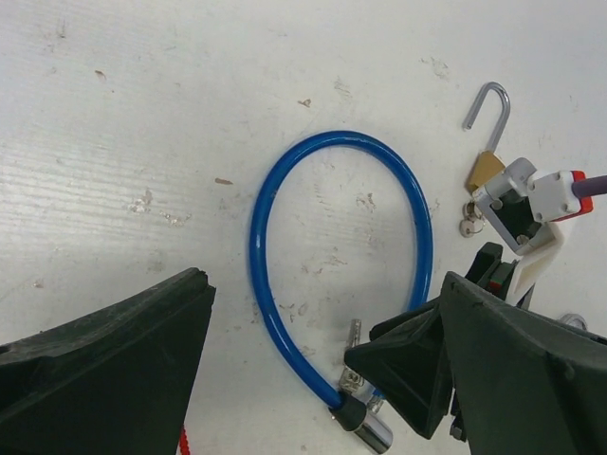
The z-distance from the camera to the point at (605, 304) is 52.6 cm.
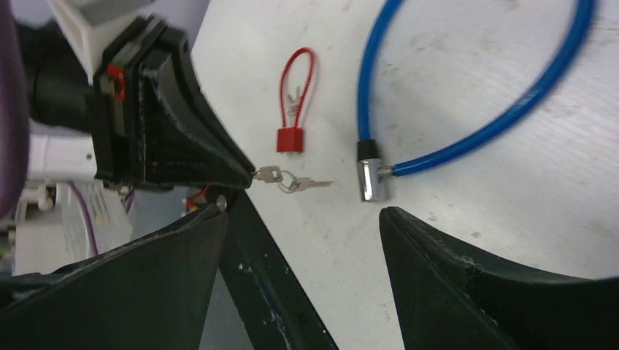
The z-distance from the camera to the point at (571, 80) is 21.5 cm.
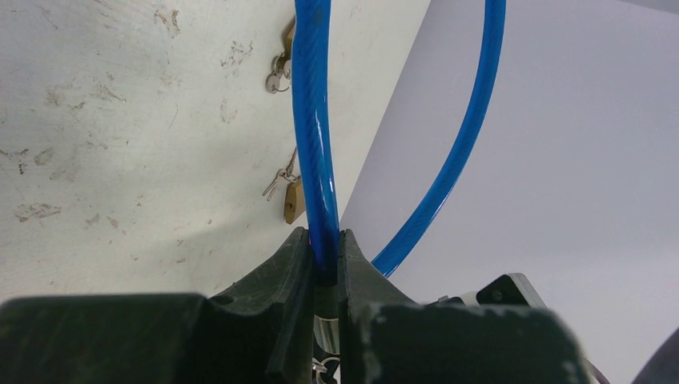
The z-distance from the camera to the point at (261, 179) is 39.8 cm.
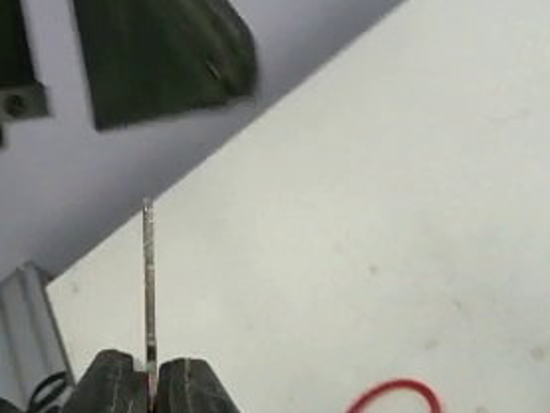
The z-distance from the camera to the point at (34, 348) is 73.5 cm.
